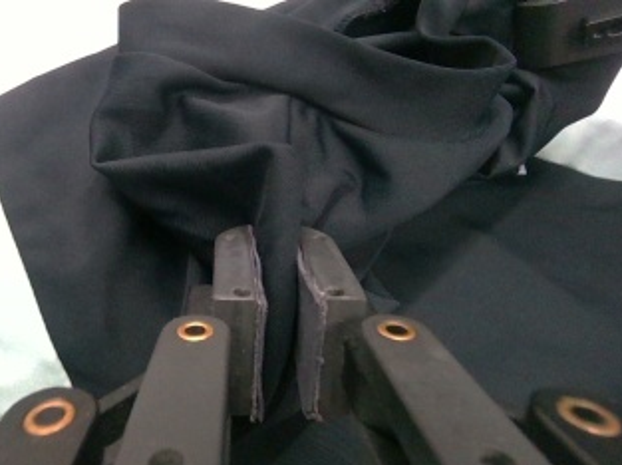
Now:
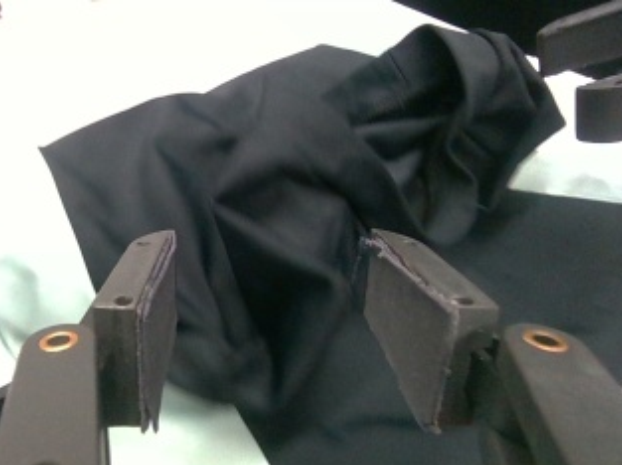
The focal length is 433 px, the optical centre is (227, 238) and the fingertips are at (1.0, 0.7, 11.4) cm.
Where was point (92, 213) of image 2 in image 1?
[46, 221]
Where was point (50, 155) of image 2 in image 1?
out of view
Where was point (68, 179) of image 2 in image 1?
[9, 162]
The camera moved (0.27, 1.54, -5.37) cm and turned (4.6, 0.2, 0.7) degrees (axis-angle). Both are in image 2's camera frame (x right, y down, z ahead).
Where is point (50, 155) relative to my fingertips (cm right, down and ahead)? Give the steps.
In image 1: out of view, so can't triangulate
Estimated depth ≈ 18.4 cm
Right of the camera = (x - centre x) · depth / focal length = (50 - 227) · 18.4 / 433 = -7.5 cm
Down from the camera = (y - centre y) · depth / focal length = (155 - 238) · 18.4 / 433 = -3.5 cm
From the fingertips = (right, down, depth) - fingertips = (-7.5, -3.5, 18.4) - (1.0, 0.7, 11.4) = (-8.5, -4.2, 7.0) cm
Between the fingers? no
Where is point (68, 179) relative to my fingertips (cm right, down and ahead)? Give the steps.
In image 1: (9, 162)
Lens distortion: small
With the camera's turn undone = (9, 162) rotated by (-4.6, -0.2, -0.7) degrees = (9, 200)
Disparity in x = 9 - 68 = -59 px
Pixels from centre = 9 - 227 = -218 px
Depth = (focal length · move right - pixels from centre · move ahead) / disparity = (433 · 0.27 - (-218) · (-5.37)) / (-59) = (116.91 - 1170.66) / (-59) = -1053.75 / (-59) = 17.9 cm
Right of the camera = (x - centre x) · depth / focal length = (68 - 227) · 17.9 / 433 = -6.6 cm
Down from the camera = (y - centre y) · depth / focal length = (179 - 238) · 17.9 / 433 = -2.4 cm
From the fingertips = (right, down, depth) - fingertips = (-6.6, -2.4, 17.9) - (1.0, 0.7, 11.4) = (-7.6, -3.1, 6.5) cm
Between the fingers? no
